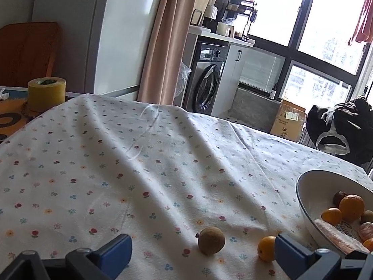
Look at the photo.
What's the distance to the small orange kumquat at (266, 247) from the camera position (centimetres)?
22.9 cm.
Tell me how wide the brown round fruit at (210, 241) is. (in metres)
That'd be about 0.026 m.
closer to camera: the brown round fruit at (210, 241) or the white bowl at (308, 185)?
The brown round fruit sits closer.
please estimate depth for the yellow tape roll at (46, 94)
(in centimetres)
I'd say 37.4 cm.
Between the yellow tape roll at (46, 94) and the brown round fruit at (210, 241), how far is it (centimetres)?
39.3 cm or so.
